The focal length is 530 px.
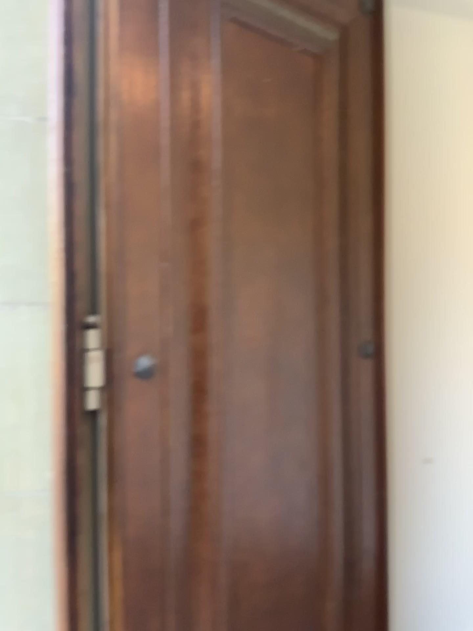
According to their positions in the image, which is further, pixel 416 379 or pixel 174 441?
pixel 416 379

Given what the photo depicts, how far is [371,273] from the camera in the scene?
2029mm

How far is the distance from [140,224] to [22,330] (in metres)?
0.44

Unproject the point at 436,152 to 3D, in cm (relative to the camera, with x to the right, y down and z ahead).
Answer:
(89, -69, 237)

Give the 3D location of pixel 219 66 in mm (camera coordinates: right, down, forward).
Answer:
(-47, -701, 1548)

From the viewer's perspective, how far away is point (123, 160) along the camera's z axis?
136cm

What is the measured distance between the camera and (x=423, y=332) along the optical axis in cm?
236

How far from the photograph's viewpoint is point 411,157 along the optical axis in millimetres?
2334

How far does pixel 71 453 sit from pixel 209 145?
90 centimetres

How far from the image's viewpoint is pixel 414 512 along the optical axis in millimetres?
2336

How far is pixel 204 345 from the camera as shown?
150 centimetres

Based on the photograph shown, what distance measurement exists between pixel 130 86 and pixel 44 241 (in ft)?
1.50

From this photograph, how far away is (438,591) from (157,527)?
1.60 metres

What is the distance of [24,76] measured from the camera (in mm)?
1444

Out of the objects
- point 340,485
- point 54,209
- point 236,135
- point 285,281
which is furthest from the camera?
point 340,485

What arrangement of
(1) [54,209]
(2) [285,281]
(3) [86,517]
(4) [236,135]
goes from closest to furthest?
(1) [54,209], (3) [86,517], (4) [236,135], (2) [285,281]

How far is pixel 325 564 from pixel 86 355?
1.14 metres

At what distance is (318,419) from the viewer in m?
1.81

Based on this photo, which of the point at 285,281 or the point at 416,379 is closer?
the point at 285,281

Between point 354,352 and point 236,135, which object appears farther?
point 354,352

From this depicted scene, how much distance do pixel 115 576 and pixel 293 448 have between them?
0.68 metres

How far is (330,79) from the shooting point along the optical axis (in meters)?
1.89

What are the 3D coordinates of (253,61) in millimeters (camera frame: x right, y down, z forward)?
(56, -761, 1648)
